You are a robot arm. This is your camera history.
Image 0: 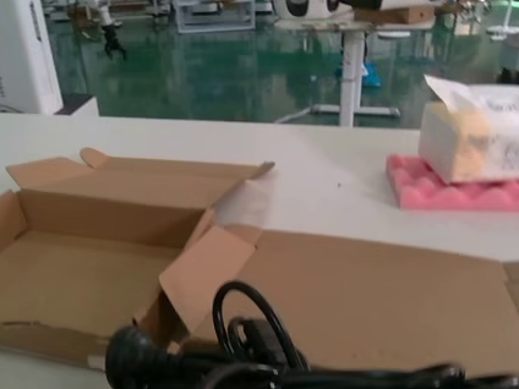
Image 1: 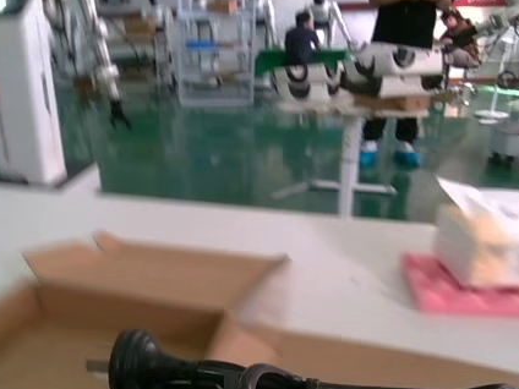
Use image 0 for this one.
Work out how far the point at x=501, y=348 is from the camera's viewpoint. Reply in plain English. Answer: The range from the camera to the point at x=501, y=348 is 33.0 cm.
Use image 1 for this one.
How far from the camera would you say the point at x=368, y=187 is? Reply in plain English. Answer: The z-distance from the camera to the point at x=368, y=187 is 283.3 cm.
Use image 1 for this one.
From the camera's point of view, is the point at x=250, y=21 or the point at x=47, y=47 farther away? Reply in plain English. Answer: Looking at the point at x=47, y=47 and the point at x=250, y=21, the one further back is the point at x=250, y=21.
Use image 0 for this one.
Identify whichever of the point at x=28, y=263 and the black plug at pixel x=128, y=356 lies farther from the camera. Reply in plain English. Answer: Comparing the black plug at pixel x=128, y=356 and the point at x=28, y=263, the more distant object is the point at x=28, y=263.
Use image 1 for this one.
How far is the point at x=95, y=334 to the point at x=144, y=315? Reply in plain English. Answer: The point at x=144, y=315 lies at a distance from the point at x=95, y=334 of about 6.3 cm.
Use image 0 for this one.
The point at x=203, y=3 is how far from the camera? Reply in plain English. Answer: The point at x=203, y=3 appears at a camera distance of 582.3 cm.
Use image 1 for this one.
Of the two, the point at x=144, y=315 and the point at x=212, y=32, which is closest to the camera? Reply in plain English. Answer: Checking the point at x=144, y=315 against the point at x=212, y=32, the one with less depth is the point at x=144, y=315.
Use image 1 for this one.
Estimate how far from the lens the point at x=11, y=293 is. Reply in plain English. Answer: The camera's distance to the point at x=11, y=293 comes out to 49.1 cm.
